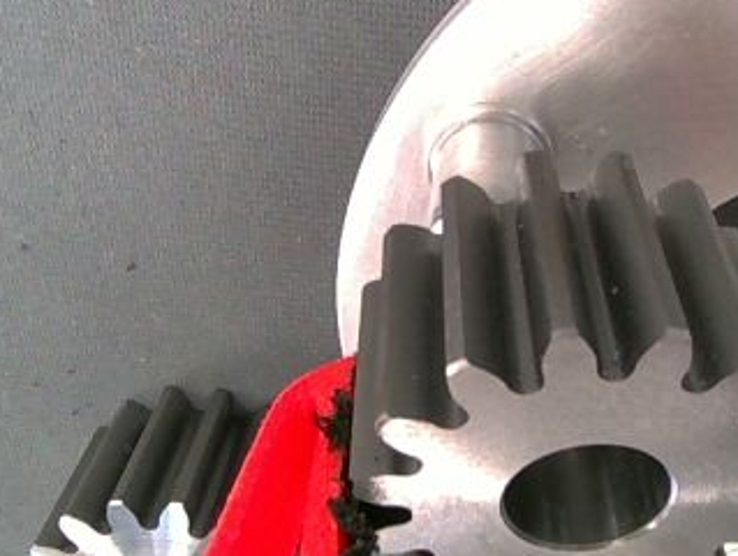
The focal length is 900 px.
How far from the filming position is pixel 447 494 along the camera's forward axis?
0.08m

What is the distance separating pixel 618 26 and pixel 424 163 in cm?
3.0

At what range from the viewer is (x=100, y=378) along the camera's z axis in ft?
0.51

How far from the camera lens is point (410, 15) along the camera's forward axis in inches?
4.50

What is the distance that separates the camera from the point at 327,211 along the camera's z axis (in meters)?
0.13

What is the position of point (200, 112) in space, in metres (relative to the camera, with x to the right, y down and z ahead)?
(-0.023, -0.023, 0.126)

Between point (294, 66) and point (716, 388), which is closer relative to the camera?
point (716, 388)

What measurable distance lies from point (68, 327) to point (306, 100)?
57 millimetres

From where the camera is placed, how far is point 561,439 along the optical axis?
73mm

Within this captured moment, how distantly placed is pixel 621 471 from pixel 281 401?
32 millimetres

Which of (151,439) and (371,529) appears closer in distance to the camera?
(371,529)

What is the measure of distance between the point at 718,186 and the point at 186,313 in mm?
82

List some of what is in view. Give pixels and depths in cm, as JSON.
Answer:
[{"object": "pin", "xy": [484, 137], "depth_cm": 10.9}]

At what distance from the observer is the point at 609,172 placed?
8.6 centimetres

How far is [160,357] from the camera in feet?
0.50

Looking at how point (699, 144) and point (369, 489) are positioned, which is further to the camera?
point (699, 144)

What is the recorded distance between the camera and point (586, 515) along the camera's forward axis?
0.277 ft

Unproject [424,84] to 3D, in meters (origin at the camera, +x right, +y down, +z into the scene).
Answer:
(0.007, -0.024, 0.110)
